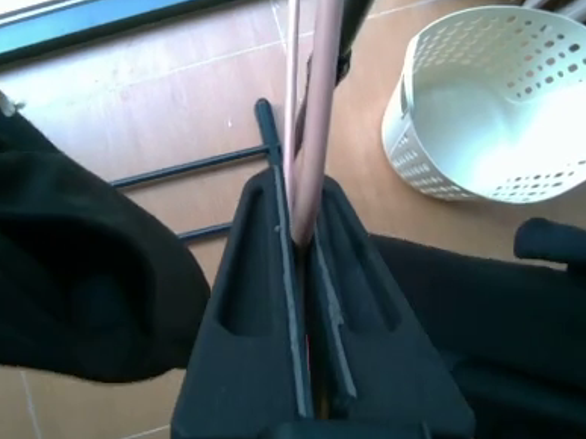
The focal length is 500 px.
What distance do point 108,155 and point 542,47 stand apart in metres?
1.020

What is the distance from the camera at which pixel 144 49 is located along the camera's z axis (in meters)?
1.239

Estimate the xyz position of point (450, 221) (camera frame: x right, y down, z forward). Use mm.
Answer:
(385, 4, 1246)

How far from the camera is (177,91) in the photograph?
1.233 m

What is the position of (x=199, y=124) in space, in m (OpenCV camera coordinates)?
(-0.242, -0.242, 1.229)

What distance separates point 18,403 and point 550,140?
1380 millimetres

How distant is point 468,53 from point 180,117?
70.8 cm

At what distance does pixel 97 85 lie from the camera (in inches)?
48.14

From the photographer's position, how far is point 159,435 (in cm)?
115.2

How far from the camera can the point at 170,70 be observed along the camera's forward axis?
123.7 centimetres

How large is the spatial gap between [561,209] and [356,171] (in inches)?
20.26

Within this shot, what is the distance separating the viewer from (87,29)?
3.893 ft

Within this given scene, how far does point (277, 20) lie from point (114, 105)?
1.571 feet

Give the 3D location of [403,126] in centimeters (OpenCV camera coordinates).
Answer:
(21.2, -18.2, 97.0)

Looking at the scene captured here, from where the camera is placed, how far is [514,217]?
125.5cm

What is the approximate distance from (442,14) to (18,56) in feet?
3.646

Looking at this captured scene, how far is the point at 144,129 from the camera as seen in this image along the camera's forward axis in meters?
1.220

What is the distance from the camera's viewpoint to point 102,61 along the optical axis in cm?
122.9
